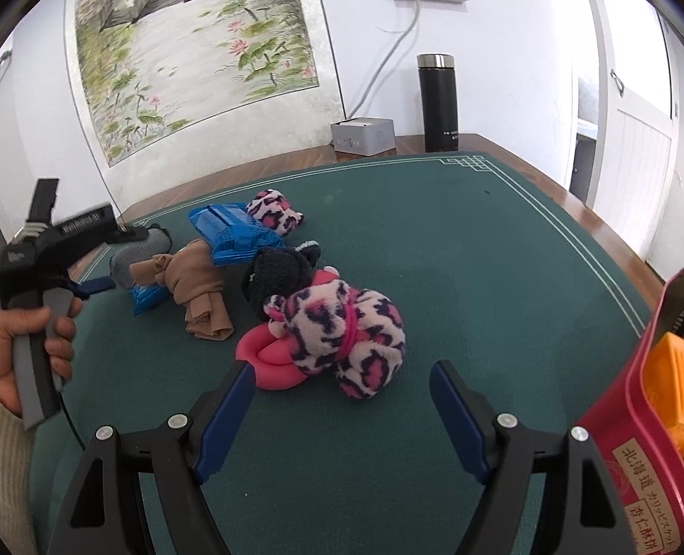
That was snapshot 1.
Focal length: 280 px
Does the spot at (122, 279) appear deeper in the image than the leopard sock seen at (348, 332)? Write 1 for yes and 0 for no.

1

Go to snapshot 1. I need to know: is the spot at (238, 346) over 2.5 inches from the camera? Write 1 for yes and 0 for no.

1

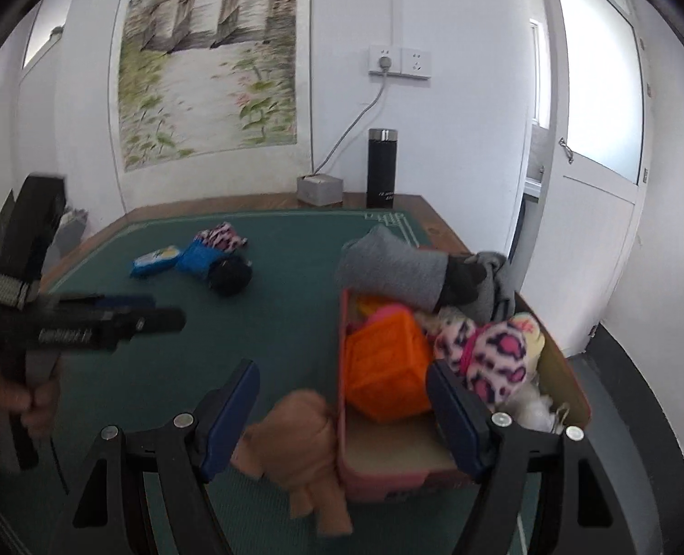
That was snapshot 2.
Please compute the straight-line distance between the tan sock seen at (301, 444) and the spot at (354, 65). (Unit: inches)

about 32.8 inches

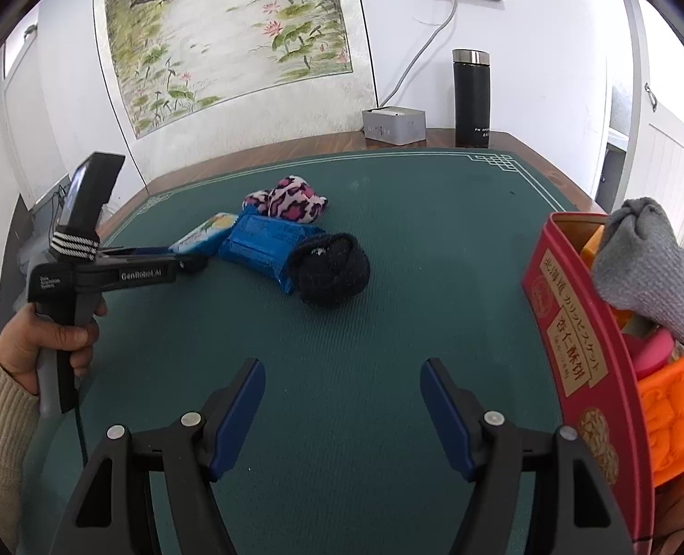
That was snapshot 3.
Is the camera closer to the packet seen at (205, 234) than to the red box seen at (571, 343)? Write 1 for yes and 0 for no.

0

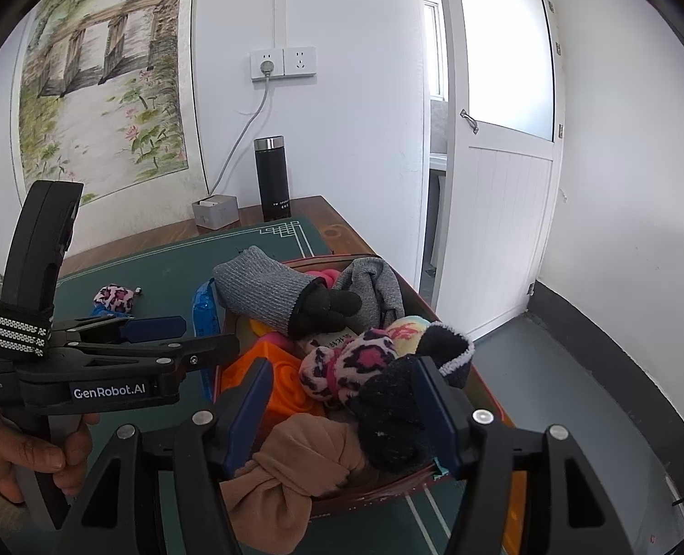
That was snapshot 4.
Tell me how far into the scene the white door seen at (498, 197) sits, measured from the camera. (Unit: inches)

about 35.1 inches

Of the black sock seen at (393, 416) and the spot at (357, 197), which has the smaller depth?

the black sock seen at (393, 416)

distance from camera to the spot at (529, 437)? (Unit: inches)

about 2.5 inches

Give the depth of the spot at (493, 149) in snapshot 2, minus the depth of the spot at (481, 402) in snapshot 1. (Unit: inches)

24.8 inches

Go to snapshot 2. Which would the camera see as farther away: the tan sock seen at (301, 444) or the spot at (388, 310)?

the spot at (388, 310)

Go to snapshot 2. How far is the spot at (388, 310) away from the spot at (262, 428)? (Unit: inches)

about 5.1 inches

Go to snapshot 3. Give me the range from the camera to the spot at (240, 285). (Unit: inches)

about 9.1 inches

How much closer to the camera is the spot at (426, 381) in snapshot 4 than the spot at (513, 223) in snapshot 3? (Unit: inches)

5.9 inches

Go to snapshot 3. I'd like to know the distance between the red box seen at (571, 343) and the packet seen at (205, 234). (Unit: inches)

about 12.6 inches

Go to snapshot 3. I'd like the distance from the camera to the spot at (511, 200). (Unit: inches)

about 11.0 inches

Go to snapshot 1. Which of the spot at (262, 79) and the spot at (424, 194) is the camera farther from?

the spot at (262, 79)

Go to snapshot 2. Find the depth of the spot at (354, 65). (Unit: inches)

about 24.0 inches

